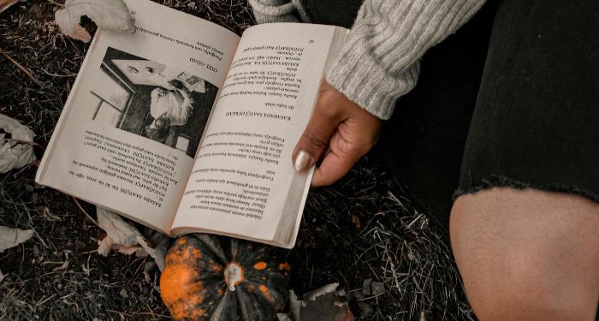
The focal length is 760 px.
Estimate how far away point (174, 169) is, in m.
0.664
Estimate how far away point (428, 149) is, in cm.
63.0
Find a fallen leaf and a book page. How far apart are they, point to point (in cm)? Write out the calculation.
Fallen leaf: pixel (129, 238), depth ≈ 69.4 cm
Book page: pixel (257, 134), depth ≈ 63.8 cm
Gap in the image plane ≈ 15.1 cm
Depth gap = 69.4 - 63.8 = 5.6 cm
Total distance = √(gap in the image plane² + depth gap²) = √(15.1² + 5.6²) = 16.1 cm
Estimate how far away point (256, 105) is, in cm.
64.5
